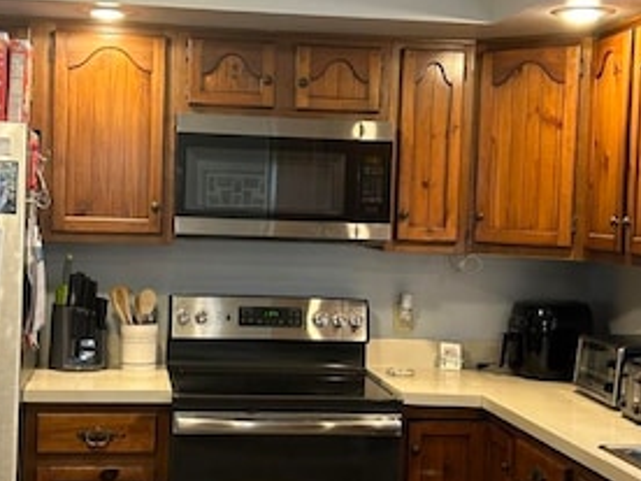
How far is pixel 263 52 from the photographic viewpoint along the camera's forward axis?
371cm

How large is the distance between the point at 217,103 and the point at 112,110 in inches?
14.0

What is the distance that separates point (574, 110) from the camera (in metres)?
3.69

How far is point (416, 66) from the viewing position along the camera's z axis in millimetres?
3789

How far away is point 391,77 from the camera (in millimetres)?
3776

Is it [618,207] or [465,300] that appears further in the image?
[465,300]

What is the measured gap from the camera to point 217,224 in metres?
3.66

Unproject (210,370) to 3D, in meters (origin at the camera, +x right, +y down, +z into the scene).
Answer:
(-0.39, 0.46, 3.83)

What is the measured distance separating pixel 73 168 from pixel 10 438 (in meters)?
0.94

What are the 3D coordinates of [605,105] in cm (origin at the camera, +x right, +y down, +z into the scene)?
(93, -44, 355)

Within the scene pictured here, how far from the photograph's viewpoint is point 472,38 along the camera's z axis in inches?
149

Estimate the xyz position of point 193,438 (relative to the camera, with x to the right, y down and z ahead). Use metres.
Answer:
(-0.39, 0.61, 3.34)

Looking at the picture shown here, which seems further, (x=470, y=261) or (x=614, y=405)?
(x=470, y=261)

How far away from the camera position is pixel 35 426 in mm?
3337

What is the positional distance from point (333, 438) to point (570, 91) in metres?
1.42

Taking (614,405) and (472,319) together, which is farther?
(472,319)

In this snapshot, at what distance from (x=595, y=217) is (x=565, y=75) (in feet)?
1.67

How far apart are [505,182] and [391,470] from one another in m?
1.08

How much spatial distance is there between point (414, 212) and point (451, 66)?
53 centimetres

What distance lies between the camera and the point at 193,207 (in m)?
3.66

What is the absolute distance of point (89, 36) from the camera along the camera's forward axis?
3.59 m
